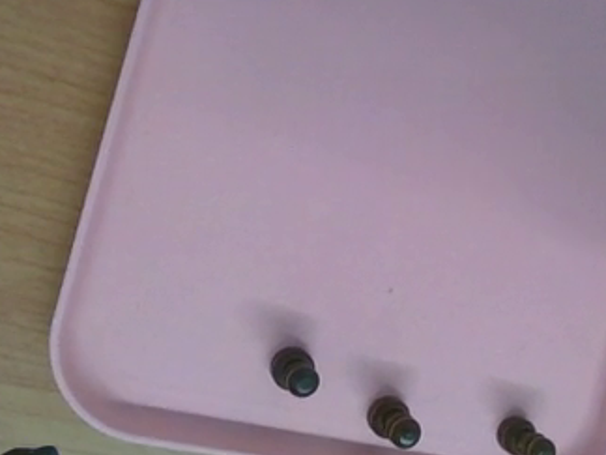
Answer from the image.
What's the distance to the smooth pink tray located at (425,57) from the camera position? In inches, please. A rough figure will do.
11in

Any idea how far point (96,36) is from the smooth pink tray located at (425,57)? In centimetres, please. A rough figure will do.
12cm

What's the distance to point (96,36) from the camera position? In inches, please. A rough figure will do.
10in

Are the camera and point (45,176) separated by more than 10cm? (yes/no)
Yes

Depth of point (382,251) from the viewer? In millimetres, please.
277mm

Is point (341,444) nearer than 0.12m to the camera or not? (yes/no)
No

